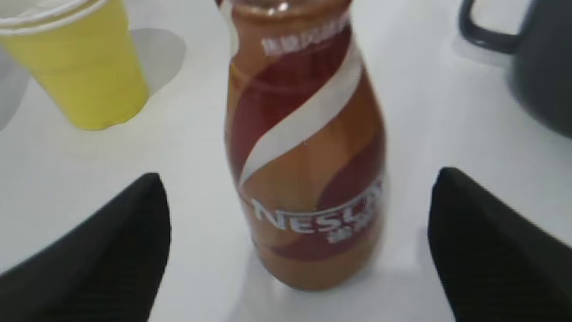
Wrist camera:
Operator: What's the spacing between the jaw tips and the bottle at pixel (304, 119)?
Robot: 26 mm
